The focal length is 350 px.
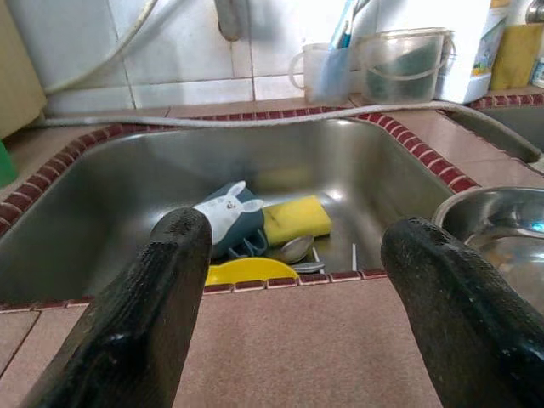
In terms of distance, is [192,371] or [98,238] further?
[98,238]

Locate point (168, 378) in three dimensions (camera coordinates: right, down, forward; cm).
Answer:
(-2.1, 3.6, 6.9)

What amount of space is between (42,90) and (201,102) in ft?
0.744

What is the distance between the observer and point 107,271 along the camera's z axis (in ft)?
1.398

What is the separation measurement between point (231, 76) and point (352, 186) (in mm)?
256

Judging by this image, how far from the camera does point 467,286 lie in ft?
0.221

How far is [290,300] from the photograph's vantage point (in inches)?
7.73

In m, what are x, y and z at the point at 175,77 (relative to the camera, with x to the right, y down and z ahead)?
(-0.151, -0.197, 0.527)

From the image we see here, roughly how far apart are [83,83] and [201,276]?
538 millimetres

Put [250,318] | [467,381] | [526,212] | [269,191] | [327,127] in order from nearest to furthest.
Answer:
[467,381]
[250,318]
[526,212]
[327,127]
[269,191]

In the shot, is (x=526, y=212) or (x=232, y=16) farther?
(x=232, y=16)

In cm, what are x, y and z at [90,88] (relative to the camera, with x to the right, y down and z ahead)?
(-27.9, -17.8, 51.9)

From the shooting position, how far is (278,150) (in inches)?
19.95

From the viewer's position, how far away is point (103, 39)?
488 mm

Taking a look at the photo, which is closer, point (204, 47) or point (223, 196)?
point (223, 196)

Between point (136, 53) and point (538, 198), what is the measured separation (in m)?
0.520

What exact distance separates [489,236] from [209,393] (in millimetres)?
199

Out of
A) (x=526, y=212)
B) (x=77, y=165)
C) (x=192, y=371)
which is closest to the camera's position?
(x=192, y=371)

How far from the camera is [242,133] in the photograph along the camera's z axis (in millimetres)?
489

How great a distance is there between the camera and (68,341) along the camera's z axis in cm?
5.9

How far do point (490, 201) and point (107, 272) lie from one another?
1.358ft

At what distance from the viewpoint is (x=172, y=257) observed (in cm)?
7.4

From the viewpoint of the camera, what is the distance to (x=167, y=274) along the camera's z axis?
6.9 cm
